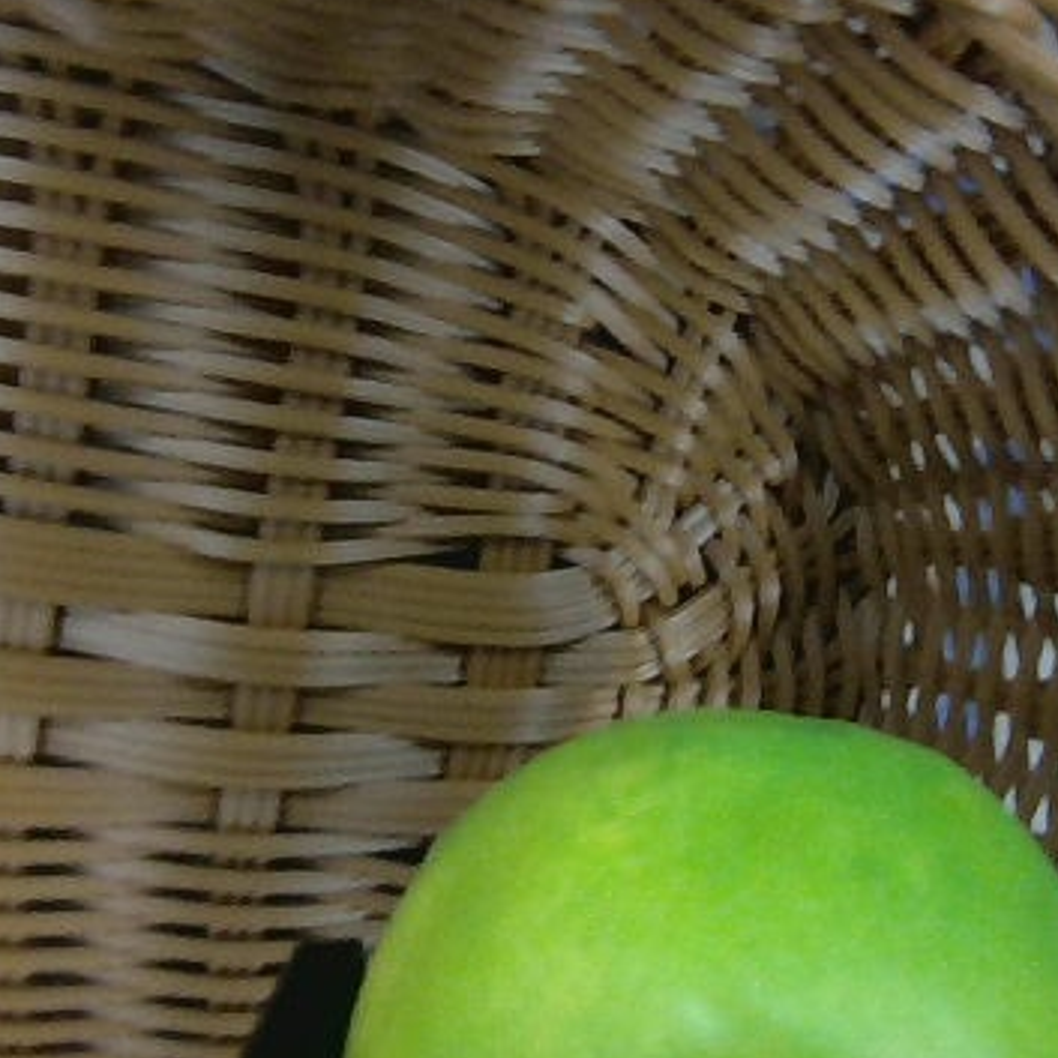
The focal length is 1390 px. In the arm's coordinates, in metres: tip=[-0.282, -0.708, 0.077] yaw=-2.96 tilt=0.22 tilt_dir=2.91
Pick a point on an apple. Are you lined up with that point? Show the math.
Apple: pixel (726, 954)
Going straight down, the gripper lands at: (723, 993)
Gap right in the picture ≈ -0.005 m
Gap up in the picture ≈ 0.016 m
Picture right, in the arm's axes = (cos(yaw), sin(yaw)) = (cos(-2.96), sin(-2.96)) = (-0.984, -0.181)
Picture up, in the arm's axes = (-sin(yaw), cos(yaw)) = (0.181, -0.984)
Move = gap right × picture right + gap up × picture up = -0.005 × (-0.984, -0.181) + 0.016 × (0.181, -0.984) = (0.008, -0.015) m
New position = tip + move = (-0.282, -0.708) + (0.008, -0.015) = (-0.274, -0.723) m
Distance to move = √(0.008² + (-0.015)²) = 0.017 m
Lined up (within 0.02 m)? 0.017 < 0.02, so yes
